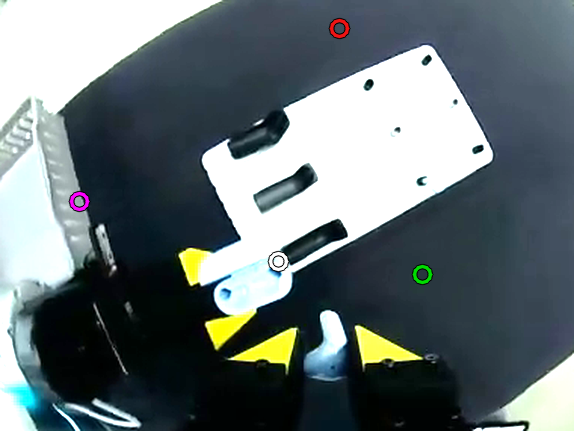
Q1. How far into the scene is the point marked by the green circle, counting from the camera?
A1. About 0.322 meters

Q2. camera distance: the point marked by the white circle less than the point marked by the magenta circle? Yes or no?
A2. Yes

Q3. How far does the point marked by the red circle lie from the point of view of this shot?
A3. About 0.330 meters

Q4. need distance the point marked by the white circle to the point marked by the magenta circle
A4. About 0.328 meters

